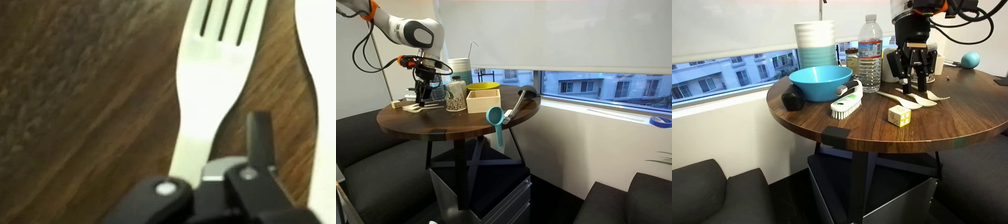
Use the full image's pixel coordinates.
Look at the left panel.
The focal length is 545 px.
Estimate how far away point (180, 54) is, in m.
0.181
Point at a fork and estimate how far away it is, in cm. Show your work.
Location: (214, 74)
Opposite edges: (179, 51), (250, 70)
Apparent size = sqrt((250 - 179)**2 + (70 - 51)**2) = 73 px
Physical size ~ 2.5 cm
Depth = focal length * physical size / apparent size = 545 * 2.5 / 73 = 18.7 cm
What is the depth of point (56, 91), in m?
0.179
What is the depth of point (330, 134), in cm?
18.2
